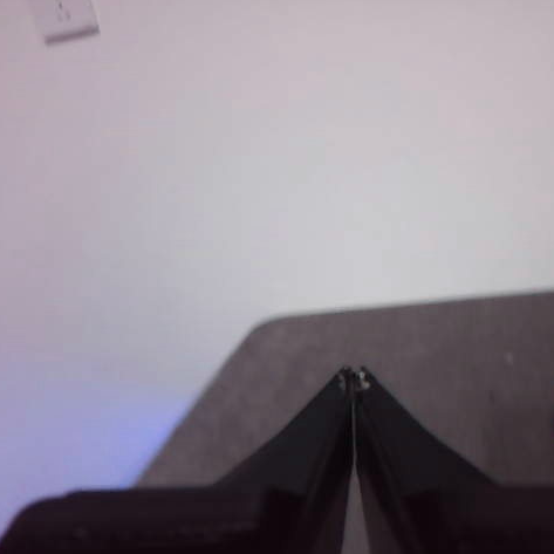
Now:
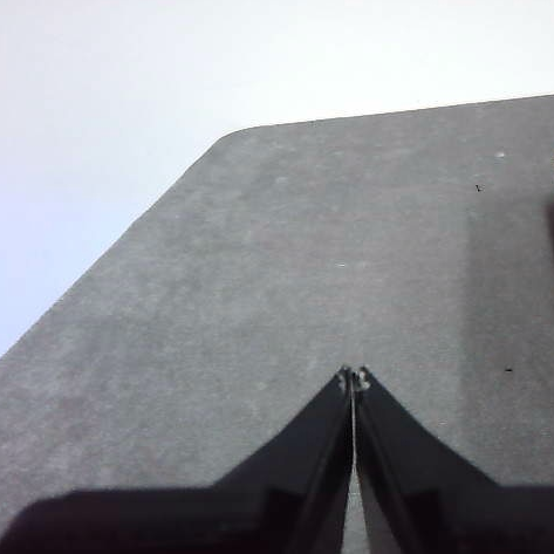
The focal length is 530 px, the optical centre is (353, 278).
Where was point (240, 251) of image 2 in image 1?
hidden
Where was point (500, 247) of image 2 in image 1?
[516, 469]
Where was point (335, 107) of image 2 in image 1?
[357, 299]
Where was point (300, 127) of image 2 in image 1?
[325, 317]
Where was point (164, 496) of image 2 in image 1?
on the gripper
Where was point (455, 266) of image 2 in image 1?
hidden
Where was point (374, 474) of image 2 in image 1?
on the gripper
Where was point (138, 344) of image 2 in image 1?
out of view
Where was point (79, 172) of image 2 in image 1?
[120, 355]
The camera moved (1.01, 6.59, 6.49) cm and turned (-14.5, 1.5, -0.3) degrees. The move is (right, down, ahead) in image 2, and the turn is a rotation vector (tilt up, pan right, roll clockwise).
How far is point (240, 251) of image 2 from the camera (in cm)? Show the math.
Match in image 1: hidden, so can't triangulate
Depth by eye ≈ 45.8 cm
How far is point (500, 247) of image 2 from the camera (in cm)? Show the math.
Match in image 1: (516, 469)
Lens distortion: small
Without the rotation = (516, 469) rotated by (14.5, -1.5, 0.3) degrees = (492, 327)
Disparity in y = 327 - 247 = 80 px
Pixels from centre = 327 - 278 = 49 px
Depth = (focal length * move down - pixels from centre * move ahead) / disparity = (530 * 6.59 - 49 * 6.49) / 80 = (3492.7 - 318.01) / 80 = 3174.69 / 80 = 39.7 cm
